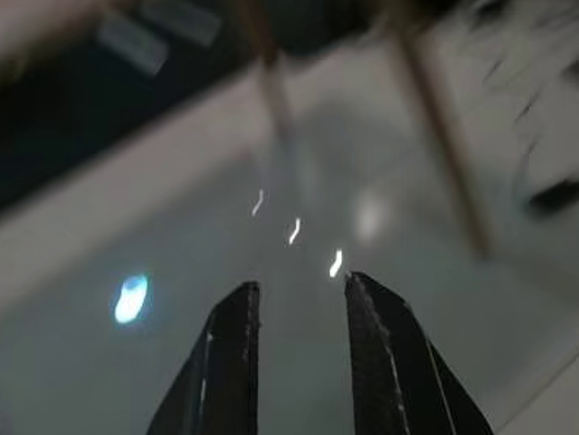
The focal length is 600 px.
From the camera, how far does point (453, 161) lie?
0.947 metres

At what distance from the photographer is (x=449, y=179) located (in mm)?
985

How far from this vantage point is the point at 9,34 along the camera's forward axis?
18.44 inches

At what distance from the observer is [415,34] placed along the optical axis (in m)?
0.855

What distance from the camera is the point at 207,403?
0.075 metres

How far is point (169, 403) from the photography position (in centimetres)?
8.1
